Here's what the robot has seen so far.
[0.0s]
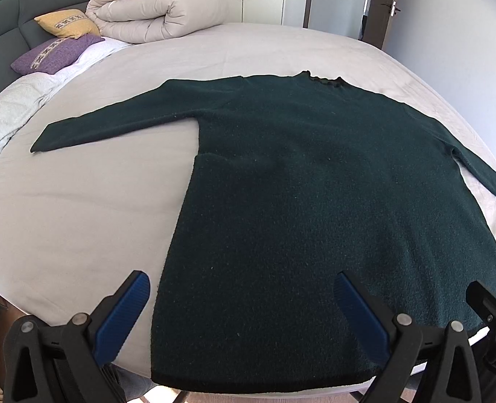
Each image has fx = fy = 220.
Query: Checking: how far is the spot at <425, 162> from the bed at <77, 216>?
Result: Estimated: 48 cm.
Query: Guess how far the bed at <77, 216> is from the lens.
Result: The camera is 19 cm from the bed at <77, 216>.
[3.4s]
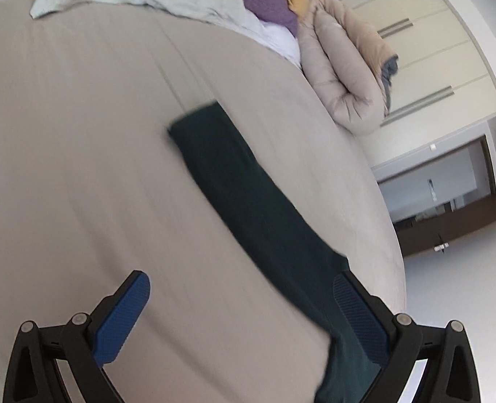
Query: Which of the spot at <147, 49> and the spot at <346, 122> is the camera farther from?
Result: I'd go with the spot at <346, 122>.
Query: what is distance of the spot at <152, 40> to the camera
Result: About 22 cm from the camera.
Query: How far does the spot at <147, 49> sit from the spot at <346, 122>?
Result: Roughly 88 cm in a straight line.
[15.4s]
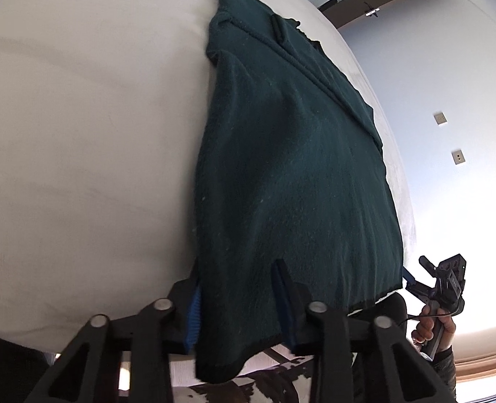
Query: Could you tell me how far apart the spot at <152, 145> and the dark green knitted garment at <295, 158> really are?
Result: Estimated: 11 cm.
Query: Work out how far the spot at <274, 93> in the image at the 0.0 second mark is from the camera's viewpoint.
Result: Looks like 35 cm.
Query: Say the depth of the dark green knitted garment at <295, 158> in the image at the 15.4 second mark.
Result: Roughly 17 cm.
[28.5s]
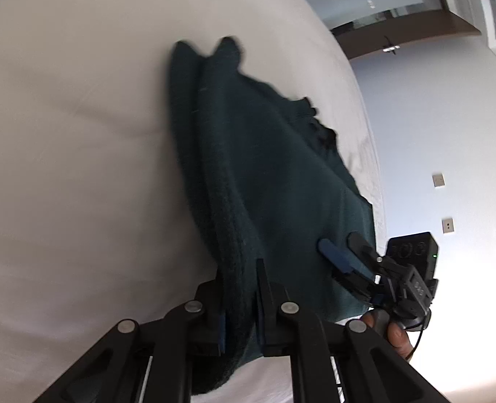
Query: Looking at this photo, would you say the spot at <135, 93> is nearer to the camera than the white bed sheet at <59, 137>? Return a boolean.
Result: false
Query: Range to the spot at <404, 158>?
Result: Somewhere near 136 cm.
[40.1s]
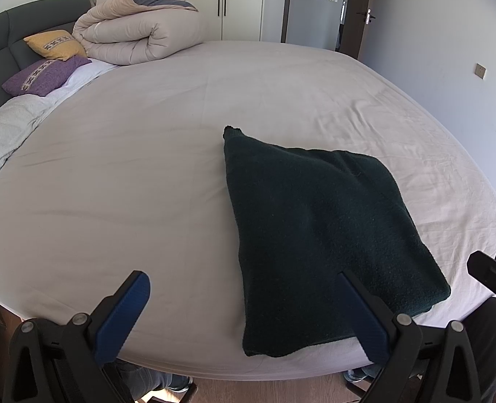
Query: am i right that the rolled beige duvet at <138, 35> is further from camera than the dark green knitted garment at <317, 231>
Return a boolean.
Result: true
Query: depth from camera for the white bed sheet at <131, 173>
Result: Its depth is about 32 cm.
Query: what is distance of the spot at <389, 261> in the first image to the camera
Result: It's about 17 cm away.
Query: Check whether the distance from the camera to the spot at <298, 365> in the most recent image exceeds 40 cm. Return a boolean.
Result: false
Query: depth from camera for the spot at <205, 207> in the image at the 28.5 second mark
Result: Roughly 12 cm.
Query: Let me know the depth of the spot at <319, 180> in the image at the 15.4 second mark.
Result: Close to 20 cm.
